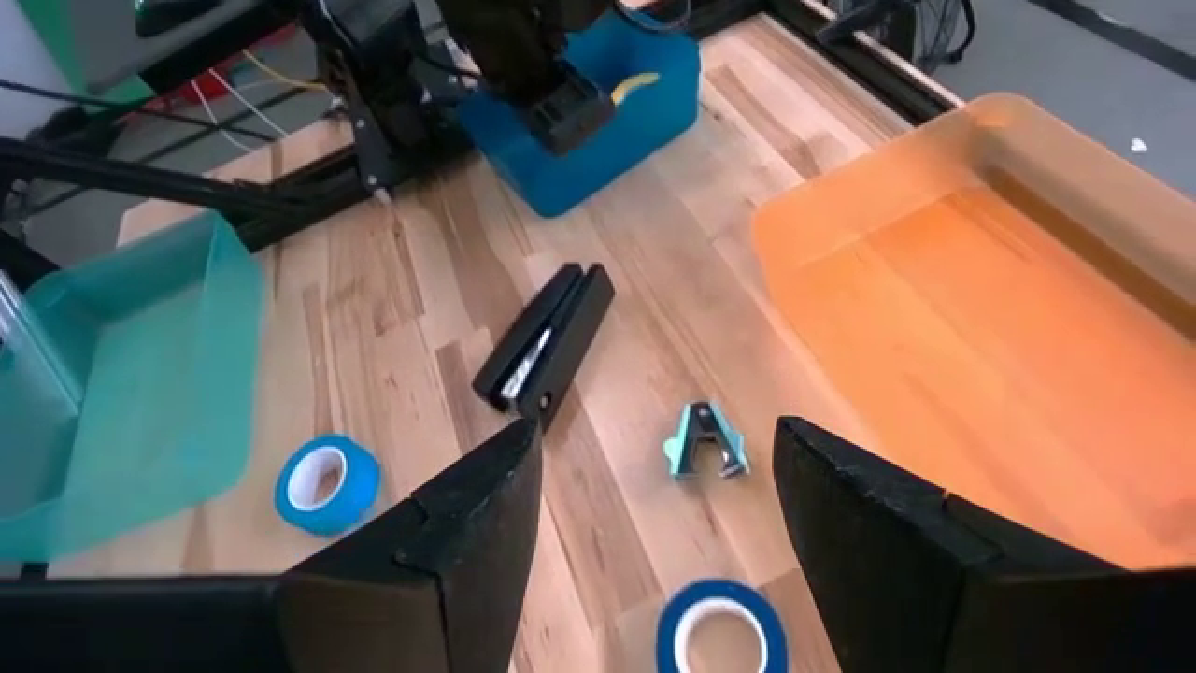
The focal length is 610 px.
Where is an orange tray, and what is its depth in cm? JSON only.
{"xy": [978, 260], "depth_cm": 38.5}
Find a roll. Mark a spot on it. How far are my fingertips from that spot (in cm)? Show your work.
Where the fingertips would meet: pixel (667, 440), depth ≈ 10.9 cm
Roll: pixel (329, 460), depth ≈ 40.4 cm
Ahead = object depth − fingertip depth = 40.4 − 10.9 = 29.5 cm
Right of the fingertips ≈ -19.8 cm
Down from the fingertips ≈ 6.4 cm
Distance = √(ahead² + right² + down²) = √(29.5² + (-19.8)² + 6.4²) = 36.1 cm
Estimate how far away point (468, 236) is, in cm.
52.4
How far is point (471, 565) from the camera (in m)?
0.068
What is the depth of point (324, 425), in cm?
44.7
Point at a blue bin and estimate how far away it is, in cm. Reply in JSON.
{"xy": [118, 457], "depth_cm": 48.1}
